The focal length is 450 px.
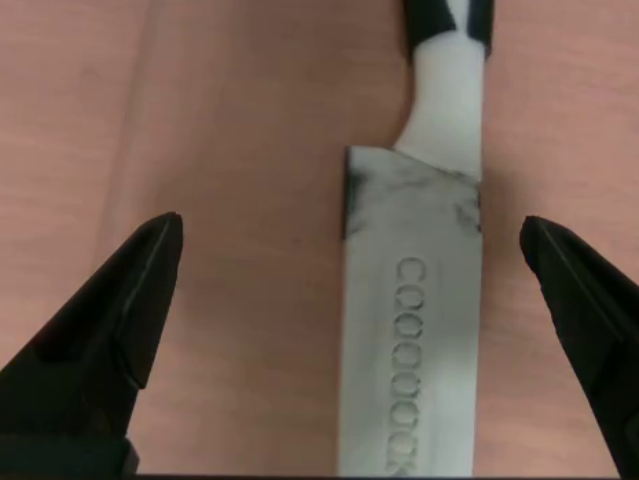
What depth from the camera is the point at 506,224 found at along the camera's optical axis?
0.160 meters

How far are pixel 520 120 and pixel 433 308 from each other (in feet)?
0.254

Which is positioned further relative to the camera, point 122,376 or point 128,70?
point 128,70

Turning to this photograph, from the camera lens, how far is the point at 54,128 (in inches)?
5.94

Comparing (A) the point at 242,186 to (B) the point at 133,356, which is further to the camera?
(A) the point at 242,186

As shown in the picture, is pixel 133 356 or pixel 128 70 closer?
pixel 133 356

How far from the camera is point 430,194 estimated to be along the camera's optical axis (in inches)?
5.55

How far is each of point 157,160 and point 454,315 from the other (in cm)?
11.0

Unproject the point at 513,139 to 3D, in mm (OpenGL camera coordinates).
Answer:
(70, 36, -160)

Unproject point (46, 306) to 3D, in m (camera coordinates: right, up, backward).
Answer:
(-0.092, -0.022, -0.151)

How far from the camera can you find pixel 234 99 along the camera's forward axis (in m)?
0.151

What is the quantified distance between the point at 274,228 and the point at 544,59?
115 millimetres

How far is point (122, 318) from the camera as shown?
0.294 ft

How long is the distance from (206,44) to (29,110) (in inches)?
2.51

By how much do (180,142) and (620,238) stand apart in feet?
0.521

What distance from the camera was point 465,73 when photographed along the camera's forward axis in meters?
0.145

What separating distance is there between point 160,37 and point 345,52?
62 millimetres

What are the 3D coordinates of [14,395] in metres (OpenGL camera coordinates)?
(-0.048, -0.024, -0.070)

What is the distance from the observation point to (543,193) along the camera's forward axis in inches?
6.32

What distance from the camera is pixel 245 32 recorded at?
0.150 m

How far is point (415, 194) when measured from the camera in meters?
0.141
